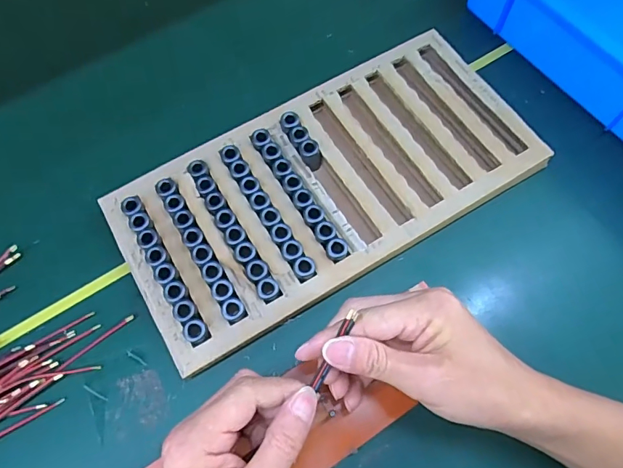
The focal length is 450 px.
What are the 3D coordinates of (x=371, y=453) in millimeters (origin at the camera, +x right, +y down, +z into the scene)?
(43, 159, 327)

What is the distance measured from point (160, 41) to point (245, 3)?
99 mm

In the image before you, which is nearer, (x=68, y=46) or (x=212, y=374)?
(x=212, y=374)

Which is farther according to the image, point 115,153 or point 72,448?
point 115,153

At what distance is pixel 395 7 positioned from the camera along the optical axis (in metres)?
0.504

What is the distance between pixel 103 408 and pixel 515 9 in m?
0.499

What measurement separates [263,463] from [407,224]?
0.209 meters

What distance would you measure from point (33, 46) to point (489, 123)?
60.7 cm

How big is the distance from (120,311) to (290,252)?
0.150 metres

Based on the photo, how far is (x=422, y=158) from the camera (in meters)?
0.395

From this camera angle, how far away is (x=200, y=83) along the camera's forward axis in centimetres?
46.7

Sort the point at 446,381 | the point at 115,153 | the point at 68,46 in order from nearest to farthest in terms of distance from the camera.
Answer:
the point at 446,381, the point at 115,153, the point at 68,46

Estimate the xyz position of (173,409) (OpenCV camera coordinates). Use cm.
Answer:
(-10.5, 13.4, 34.6)

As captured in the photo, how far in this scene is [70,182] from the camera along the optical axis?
430 millimetres

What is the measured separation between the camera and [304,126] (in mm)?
406

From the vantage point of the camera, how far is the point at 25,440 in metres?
0.336

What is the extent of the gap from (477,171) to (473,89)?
0.086 m

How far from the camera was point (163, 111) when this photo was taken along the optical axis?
0.459m

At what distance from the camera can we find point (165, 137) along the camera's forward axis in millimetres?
454

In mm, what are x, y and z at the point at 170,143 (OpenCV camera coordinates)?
(-141, -91, 454)

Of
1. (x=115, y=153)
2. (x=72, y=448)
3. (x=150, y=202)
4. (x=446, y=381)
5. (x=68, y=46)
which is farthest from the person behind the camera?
(x=68, y=46)

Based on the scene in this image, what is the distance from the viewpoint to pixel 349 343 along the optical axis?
27.1 centimetres

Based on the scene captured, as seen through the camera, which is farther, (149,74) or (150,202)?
(149,74)
